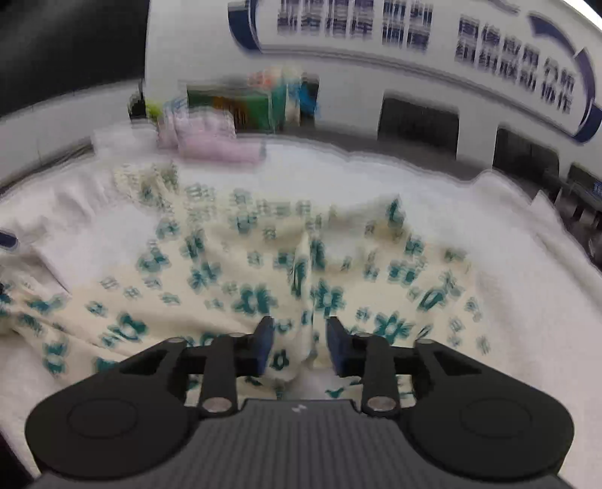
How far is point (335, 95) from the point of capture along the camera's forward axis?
1.90 m

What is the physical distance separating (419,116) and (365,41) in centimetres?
113.8

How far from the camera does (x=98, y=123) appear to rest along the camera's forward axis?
5.268 feet

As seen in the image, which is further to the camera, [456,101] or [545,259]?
[456,101]

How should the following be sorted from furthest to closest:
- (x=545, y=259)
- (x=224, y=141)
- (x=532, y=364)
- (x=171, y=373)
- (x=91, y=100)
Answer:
(x=91, y=100) > (x=224, y=141) > (x=545, y=259) > (x=532, y=364) > (x=171, y=373)

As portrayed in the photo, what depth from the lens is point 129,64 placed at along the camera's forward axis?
159.5cm

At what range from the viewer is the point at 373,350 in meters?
0.09

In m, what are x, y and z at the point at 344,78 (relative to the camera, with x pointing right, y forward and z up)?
(0.309, 1.819, 1.374)

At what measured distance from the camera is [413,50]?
1.59m

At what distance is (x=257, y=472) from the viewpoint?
0.130ft

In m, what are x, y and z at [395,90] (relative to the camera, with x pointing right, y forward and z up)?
(0.687, 1.771, 1.270)

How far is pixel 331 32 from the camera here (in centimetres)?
167.7

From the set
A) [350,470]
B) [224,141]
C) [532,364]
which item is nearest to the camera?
[350,470]

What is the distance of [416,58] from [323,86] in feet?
2.56

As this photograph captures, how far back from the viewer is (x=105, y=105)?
5.218 ft

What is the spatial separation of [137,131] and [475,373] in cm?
74.4

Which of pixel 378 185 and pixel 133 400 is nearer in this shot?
pixel 133 400

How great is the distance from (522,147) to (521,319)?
49.81 inches

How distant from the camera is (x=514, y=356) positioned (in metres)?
0.18

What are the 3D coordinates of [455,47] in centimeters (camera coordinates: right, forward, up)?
(116.9, 146.6, 162.9)

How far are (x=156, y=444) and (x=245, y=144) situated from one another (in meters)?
0.51

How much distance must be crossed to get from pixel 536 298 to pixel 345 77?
2.13 metres

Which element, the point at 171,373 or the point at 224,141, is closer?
the point at 171,373
